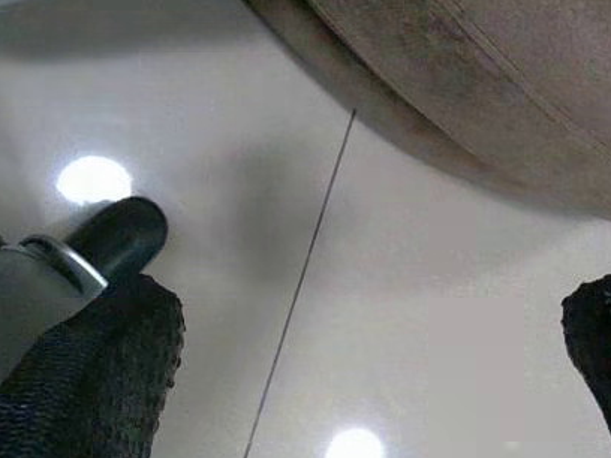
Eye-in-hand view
[request] Which lies at the greater depth: the spot at x=126, y=253 or the spot at x=264, y=249?
[reply] spot at x=264, y=249
[request] Need depth of the spot at x=301, y=177 from the camera. In mm, please. Number only.
[reply] 644
[request] Let me know the depth of the spot at x=232, y=136. In mm, please. Number only.
[reply] 620
[request] what depth is the spot at x=219, y=229 at
In mm, please. Number only.
[reply] 631
[request] Checking: how far is the spot at x=322, y=193 from my camera right now (mm)? Number only.
[reply] 652
